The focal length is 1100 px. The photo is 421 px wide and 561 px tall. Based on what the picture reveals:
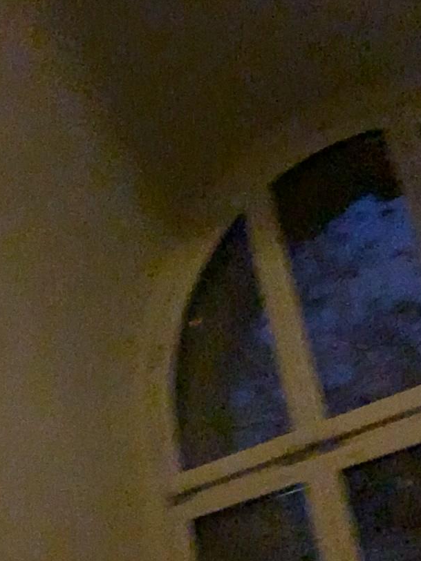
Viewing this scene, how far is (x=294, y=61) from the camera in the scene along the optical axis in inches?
141

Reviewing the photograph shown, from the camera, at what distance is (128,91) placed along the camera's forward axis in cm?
352

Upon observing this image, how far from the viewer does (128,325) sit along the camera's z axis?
3868 mm

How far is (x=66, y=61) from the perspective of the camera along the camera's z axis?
337cm

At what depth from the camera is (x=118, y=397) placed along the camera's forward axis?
379cm

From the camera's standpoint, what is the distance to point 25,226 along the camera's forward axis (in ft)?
11.6

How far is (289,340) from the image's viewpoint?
11.2 ft

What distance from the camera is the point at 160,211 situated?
3.84 m
